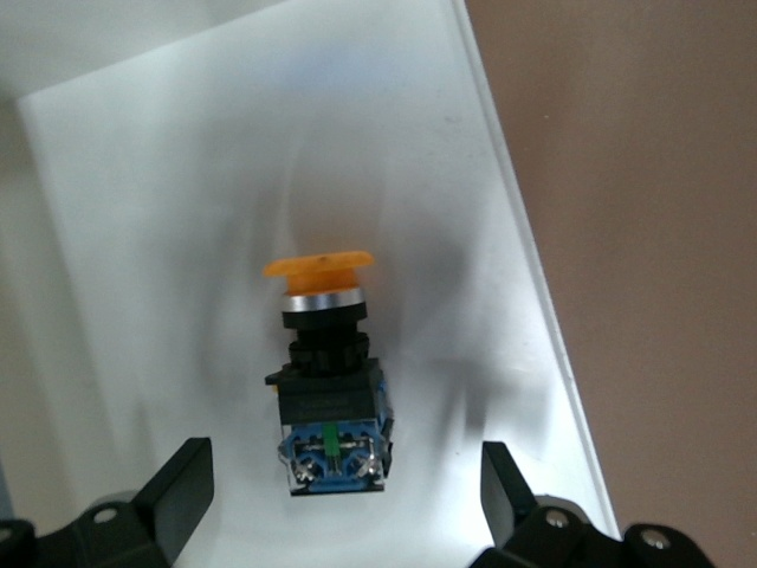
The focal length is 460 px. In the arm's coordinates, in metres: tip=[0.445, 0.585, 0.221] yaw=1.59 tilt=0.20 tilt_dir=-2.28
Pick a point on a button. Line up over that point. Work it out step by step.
Button: at (329, 379)
Spot straight below the gripper: (351, 452)
Offset right in the picture ≈ -0.004 m
Offset up in the picture ≈ 0.028 m
Picture right, in the arm's axes = (cos(yaw), sin(yaw)) = (cos(1.59), sin(1.59)) = (-0.019, 1.000)
Picture up, in the arm's axes = (-sin(yaw), cos(yaw)) = (-1.000, -0.019)
Move = offset right × picture right + offset up × picture up = -0.004 × (-0.019, 1.000) + 0.028 × (-1.000, -0.019) = (-0.028, -0.005) m
New position = tip + move = (0.445, 0.585) + (-0.028, -0.005) = (0.417, 0.580) m
Length of the move = √((-0.028)² + (-0.005)²) = 0.028 m
Lined up before moving (within 0.02 m)? 0.028 ≥ 0.02, so no
